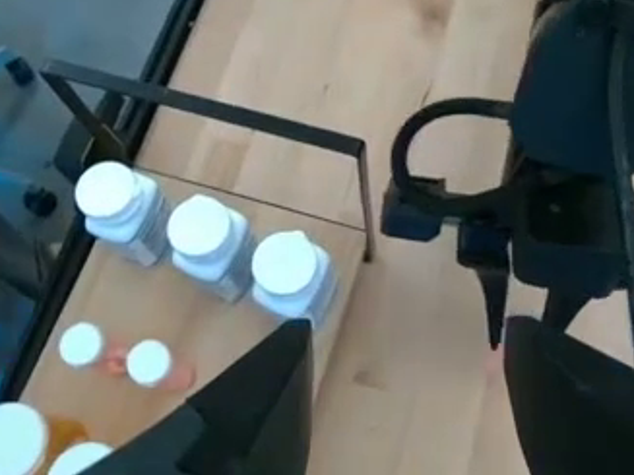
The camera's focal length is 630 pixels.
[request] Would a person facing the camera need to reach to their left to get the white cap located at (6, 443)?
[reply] No
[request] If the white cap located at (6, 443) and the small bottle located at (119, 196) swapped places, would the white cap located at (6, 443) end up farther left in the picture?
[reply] No
